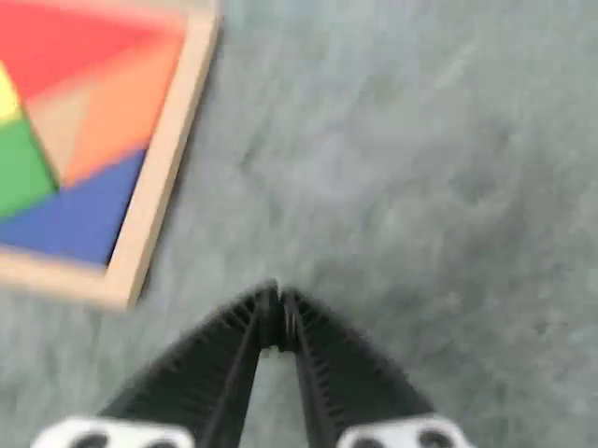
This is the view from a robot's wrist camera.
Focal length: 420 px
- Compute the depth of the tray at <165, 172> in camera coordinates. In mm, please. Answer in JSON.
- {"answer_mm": 162}
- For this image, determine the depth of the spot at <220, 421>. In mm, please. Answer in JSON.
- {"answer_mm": 81}
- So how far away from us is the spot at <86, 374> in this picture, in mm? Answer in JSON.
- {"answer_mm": 151}
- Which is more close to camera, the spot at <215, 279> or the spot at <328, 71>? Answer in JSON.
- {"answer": "spot at <215, 279>"}
